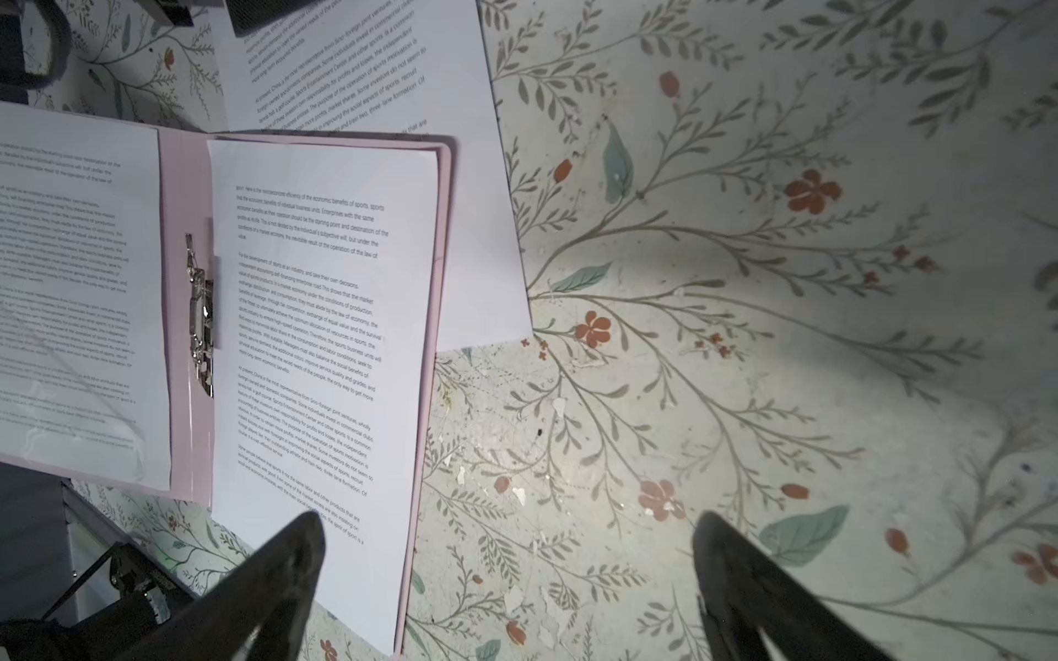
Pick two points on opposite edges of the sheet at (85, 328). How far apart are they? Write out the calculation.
Real size ≈ 30.2 cm
Opposite edges: (85, 118), (85, 472)
Size in pixels = 472 - 118 = 354 px
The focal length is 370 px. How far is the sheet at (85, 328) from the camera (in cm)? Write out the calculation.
Distance = focal length × real size / size in pixels = 370 × 30.2 / 354 = 31.6 cm
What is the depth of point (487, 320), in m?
0.194
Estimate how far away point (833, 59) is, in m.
0.124
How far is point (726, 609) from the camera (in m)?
0.084
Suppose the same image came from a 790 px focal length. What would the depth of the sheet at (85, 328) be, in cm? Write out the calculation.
Distance = focal length × real size / size in pixels = 790 × 30.2 / 354 = 67.4 cm
